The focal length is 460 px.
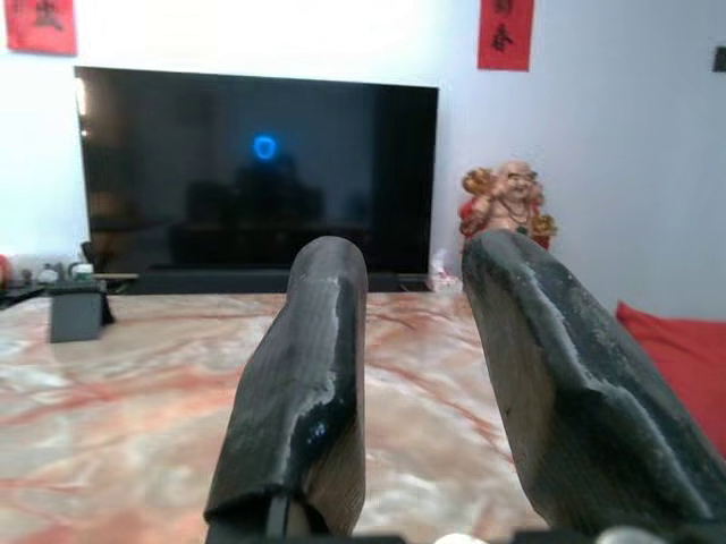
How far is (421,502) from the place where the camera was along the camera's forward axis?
12.79 inches

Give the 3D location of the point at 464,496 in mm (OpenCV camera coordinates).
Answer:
(77, 167, 334)

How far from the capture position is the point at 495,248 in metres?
0.086

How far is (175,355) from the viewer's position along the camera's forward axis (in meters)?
0.579

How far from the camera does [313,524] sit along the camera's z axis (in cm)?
6.7

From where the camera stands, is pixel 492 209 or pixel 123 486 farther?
pixel 492 209

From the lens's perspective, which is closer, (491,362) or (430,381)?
(491,362)

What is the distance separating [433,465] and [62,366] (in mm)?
449

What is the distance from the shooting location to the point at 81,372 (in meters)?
0.526

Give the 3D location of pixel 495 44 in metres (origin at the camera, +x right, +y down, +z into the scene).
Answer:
(0.439, -0.736, 1.471)

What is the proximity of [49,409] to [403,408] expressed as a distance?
0.346m

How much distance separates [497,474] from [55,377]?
479 mm

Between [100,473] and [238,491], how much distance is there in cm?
36.5

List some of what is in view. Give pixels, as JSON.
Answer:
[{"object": "dark TV", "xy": [255, 170]}]

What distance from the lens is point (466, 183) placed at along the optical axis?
148.9 cm

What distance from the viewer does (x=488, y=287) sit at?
0.281ft

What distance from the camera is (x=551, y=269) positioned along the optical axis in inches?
2.87

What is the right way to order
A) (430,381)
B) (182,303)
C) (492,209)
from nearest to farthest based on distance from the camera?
(430,381) < (182,303) < (492,209)
